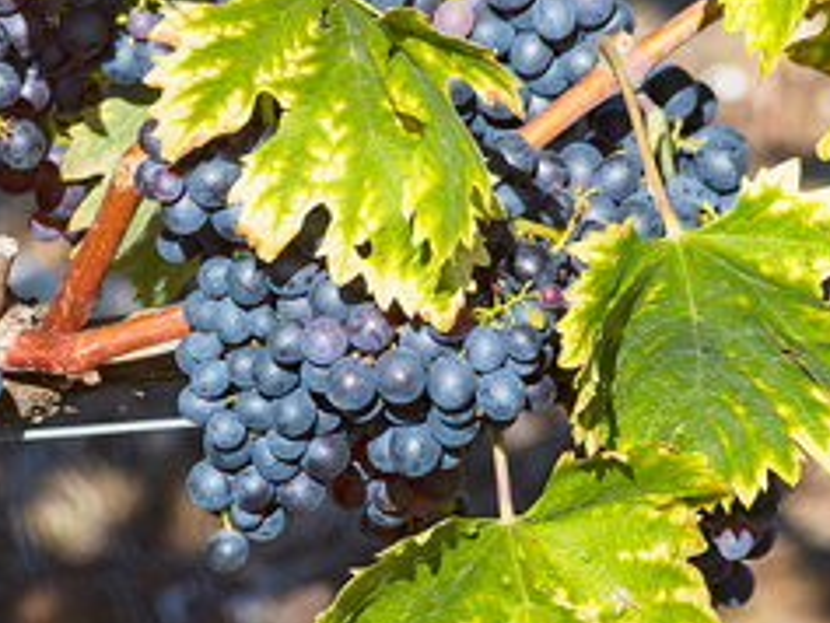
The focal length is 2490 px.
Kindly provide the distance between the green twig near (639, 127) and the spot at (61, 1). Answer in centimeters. ~19.1 cm
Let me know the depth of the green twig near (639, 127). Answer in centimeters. ~76.4 cm
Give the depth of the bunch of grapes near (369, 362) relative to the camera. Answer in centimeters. ~77.1 cm
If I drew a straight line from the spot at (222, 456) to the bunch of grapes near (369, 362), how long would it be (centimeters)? ~7.3 cm
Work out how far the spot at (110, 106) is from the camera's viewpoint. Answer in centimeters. ~86.6 cm
